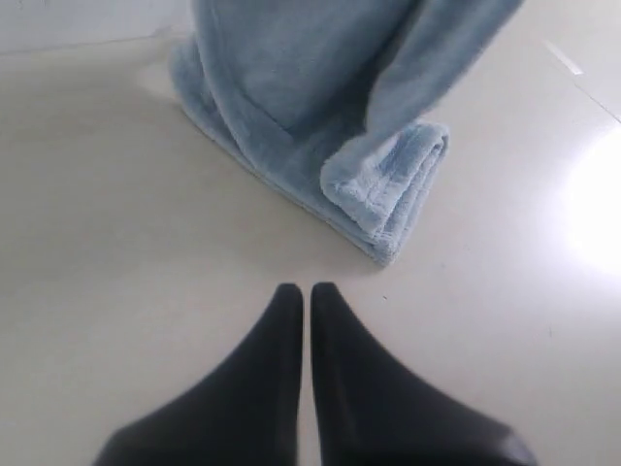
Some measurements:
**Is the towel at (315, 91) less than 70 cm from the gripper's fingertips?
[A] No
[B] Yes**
[B] Yes

